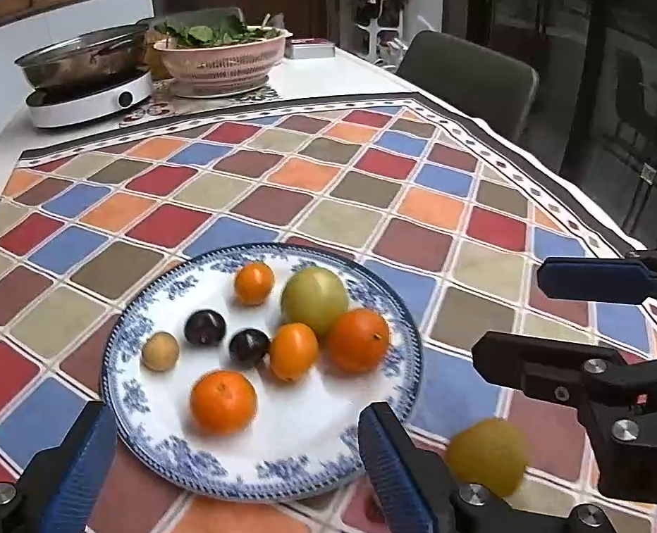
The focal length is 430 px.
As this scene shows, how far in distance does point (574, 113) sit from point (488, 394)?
1.506 m

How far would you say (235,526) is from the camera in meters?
0.199

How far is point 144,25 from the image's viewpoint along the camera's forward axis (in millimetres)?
692

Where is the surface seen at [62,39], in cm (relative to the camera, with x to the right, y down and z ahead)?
(-104.6, -99.6, 138.3)

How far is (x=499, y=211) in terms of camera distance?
46.4 cm

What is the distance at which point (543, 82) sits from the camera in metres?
1.480

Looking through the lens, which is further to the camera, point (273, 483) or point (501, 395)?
point (501, 395)

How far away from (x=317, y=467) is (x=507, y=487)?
0.348 ft

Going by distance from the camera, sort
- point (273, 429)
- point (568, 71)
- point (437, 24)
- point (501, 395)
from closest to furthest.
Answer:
1. point (273, 429)
2. point (501, 395)
3. point (568, 71)
4. point (437, 24)

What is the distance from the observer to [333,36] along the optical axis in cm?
214.1

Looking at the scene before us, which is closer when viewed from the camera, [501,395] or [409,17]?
[501,395]

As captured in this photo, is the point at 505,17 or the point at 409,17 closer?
the point at 505,17

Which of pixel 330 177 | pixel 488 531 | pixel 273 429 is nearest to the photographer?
pixel 488 531

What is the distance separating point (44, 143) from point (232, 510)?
2.226 feet

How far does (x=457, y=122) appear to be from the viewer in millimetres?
668

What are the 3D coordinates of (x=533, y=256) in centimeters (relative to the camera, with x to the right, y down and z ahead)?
(20.9, -1.3, 40.5)

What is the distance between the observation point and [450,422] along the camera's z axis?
0.260 metres

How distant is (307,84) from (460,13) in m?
1.331

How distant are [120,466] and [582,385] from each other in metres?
0.240

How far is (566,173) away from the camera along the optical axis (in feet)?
4.706

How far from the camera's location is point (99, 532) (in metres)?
0.181

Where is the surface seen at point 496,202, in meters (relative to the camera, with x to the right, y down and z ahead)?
(0.199, -0.076, 0.480)

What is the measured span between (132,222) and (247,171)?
5.98 inches
